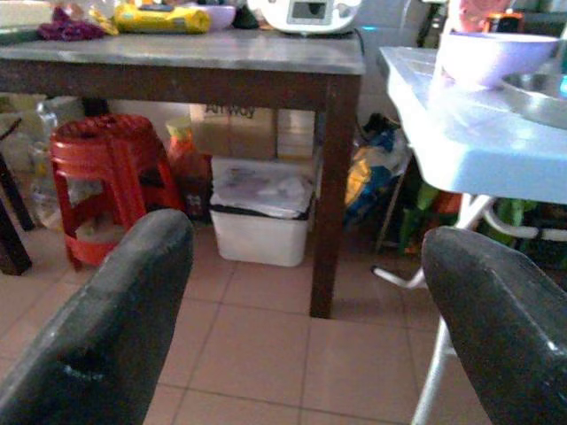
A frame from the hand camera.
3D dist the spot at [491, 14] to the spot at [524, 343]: 93.8 cm.
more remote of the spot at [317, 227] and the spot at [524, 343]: The spot at [317, 227].
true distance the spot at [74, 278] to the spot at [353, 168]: 94.0 cm.
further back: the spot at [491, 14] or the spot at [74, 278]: The spot at [74, 278].
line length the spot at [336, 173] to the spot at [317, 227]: 15.7 cm.
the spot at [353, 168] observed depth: 102.1 cm.
